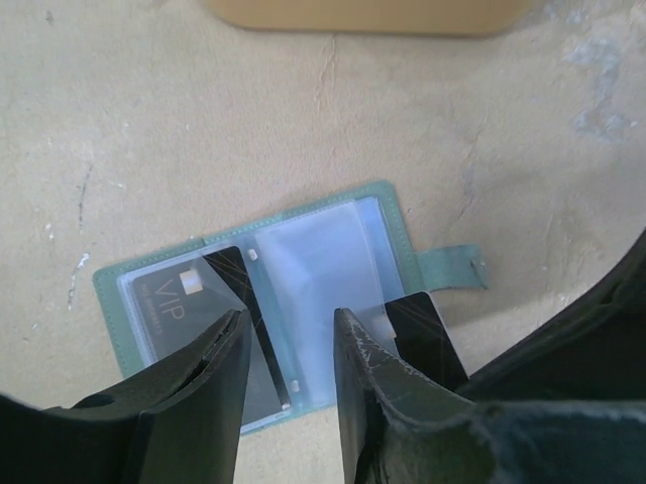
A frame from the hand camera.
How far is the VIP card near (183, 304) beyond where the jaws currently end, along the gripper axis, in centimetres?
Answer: The approach-axis offset between the TCP and the VIP card near (183, 304) is 4.7 centimetres.
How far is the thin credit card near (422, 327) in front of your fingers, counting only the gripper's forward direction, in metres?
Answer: Depth-wise, along the approach, the thin credit card near (422, 327) lies in front of the fingers by 0.014 metres.
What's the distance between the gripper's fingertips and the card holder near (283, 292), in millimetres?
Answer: The card holder near (283, 292) lies roughly 69 millimetres from the fingertips.
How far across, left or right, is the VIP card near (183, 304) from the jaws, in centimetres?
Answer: The side-to-side move that centers the gripper on the VIP card near (183, 304) is 5.9 centimetres left.
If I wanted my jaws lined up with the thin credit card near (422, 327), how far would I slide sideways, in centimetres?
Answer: Seen from the wrist camera, the thin credit card near (422, 327) is offset from the fingertips by 5.3 centimetres right.
